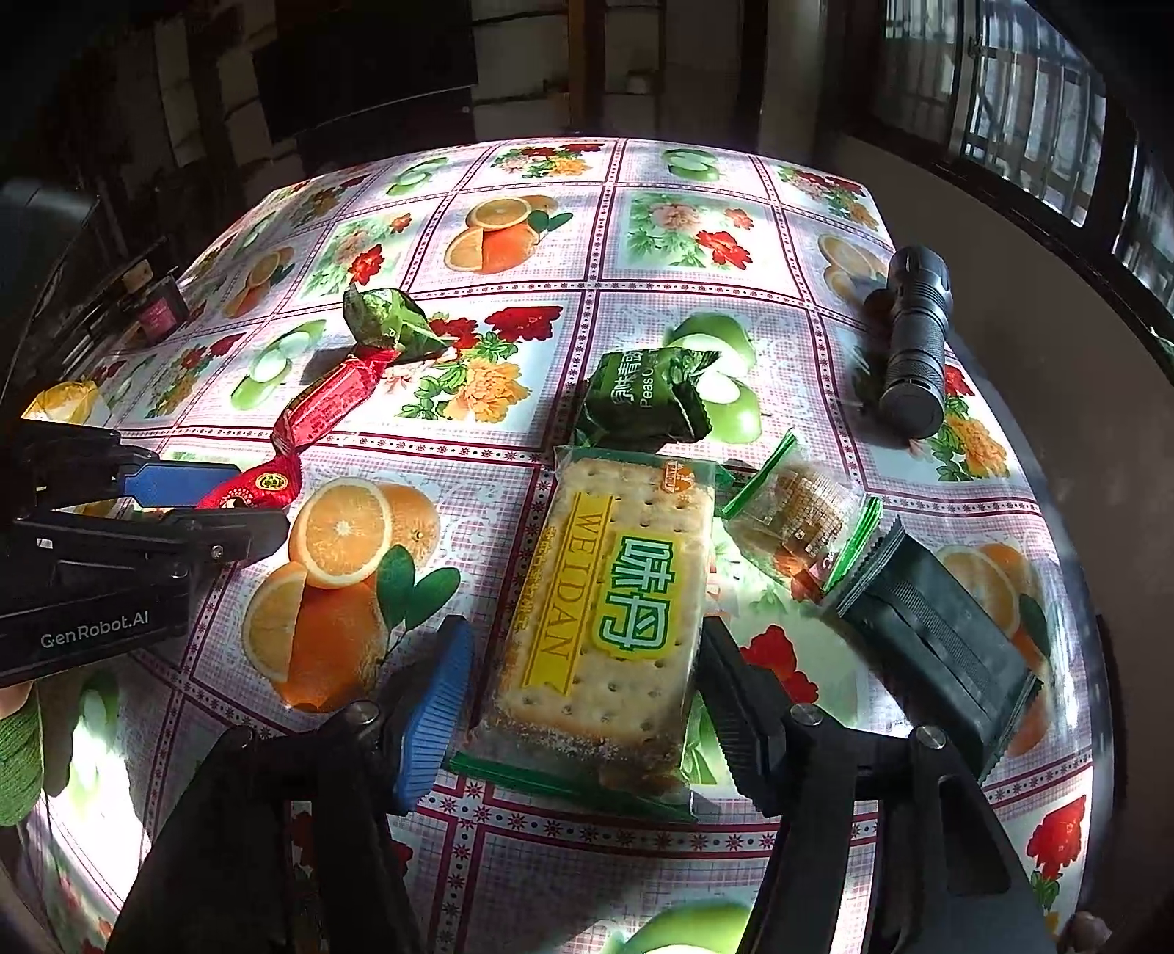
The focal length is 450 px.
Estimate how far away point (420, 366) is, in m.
0.21
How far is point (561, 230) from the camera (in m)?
0.25
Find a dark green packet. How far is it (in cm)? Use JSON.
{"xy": [642, 402], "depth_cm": 14.5}
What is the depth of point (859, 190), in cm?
28.3
